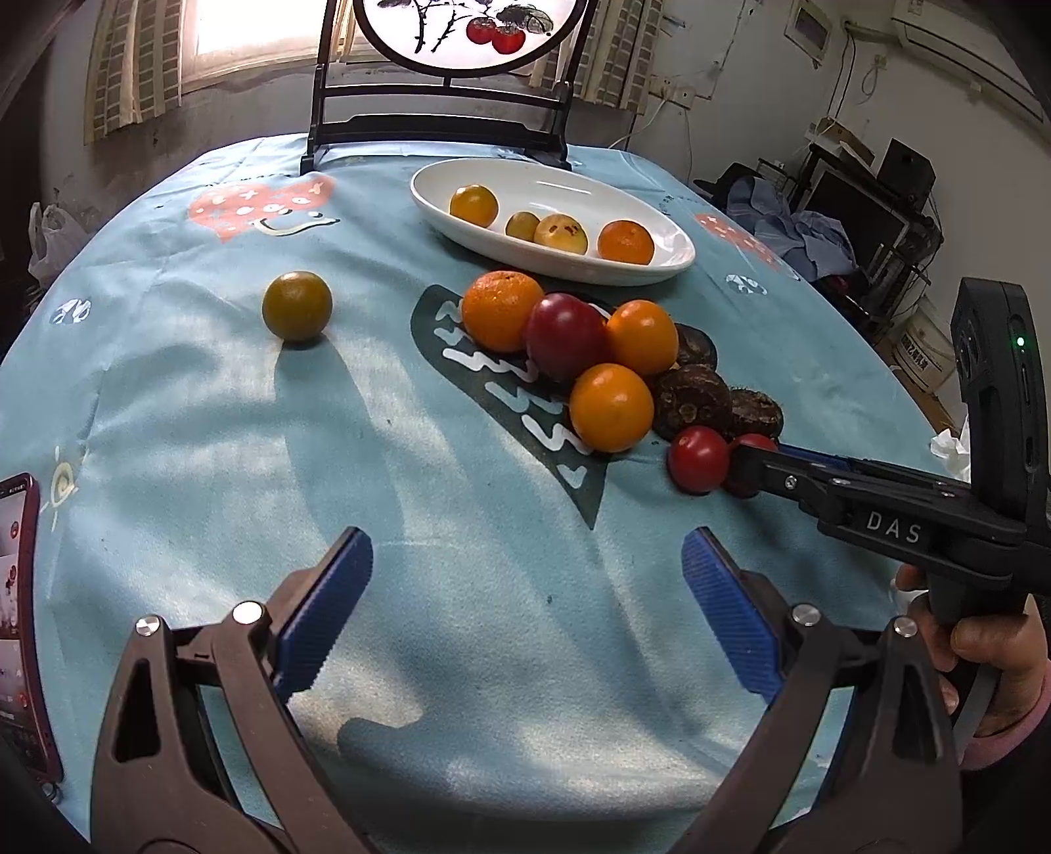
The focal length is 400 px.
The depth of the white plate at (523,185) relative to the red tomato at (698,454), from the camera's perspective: farther.
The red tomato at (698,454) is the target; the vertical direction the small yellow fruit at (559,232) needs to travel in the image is down.
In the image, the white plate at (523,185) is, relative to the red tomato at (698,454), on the left.
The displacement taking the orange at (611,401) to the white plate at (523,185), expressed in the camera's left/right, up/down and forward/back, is 4 centimeters left, 24 centimeters up and 22 centimeters forward.
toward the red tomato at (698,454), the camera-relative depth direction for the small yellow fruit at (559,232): closer
